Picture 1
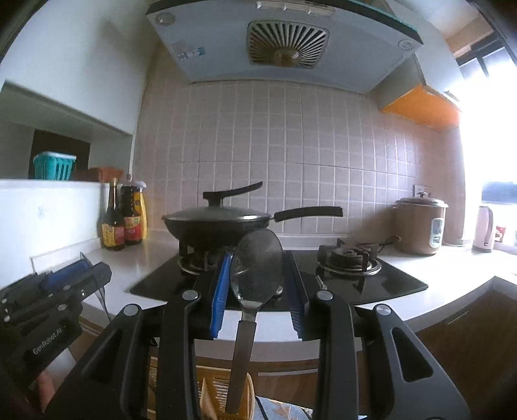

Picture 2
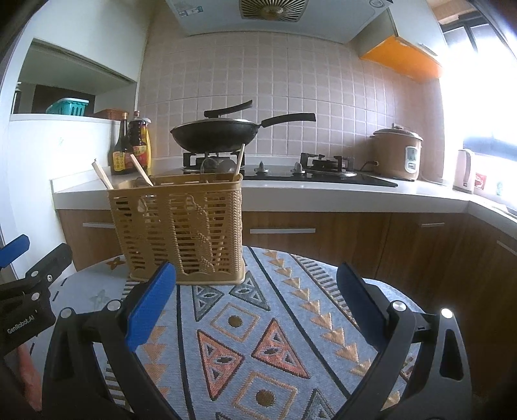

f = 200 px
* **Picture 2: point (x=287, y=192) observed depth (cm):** 39.1
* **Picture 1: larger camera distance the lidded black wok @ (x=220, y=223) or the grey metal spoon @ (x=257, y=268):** lidded black wok
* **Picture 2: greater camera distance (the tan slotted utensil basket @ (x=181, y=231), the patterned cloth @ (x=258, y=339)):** tan slotted utensil basket
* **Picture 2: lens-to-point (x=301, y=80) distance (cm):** 83.5
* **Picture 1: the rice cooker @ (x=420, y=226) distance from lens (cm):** 61.7
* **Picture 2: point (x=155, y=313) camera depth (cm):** 8.1
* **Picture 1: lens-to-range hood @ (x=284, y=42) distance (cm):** 52.1
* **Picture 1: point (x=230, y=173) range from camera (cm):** 82.4
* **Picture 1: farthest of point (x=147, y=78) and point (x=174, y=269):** point (x=147, y=78)
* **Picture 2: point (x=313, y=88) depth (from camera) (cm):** 84.9
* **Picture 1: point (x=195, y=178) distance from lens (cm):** 82.5
